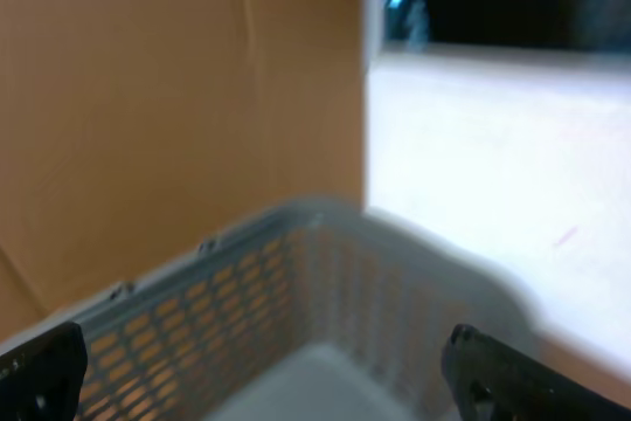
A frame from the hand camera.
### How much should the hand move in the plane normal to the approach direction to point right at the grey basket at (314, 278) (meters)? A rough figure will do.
right 0.07 m and down 0.22 m

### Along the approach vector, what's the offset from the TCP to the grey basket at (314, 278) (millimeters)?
approx. 333 mm

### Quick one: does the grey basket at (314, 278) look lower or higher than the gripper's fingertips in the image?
higher

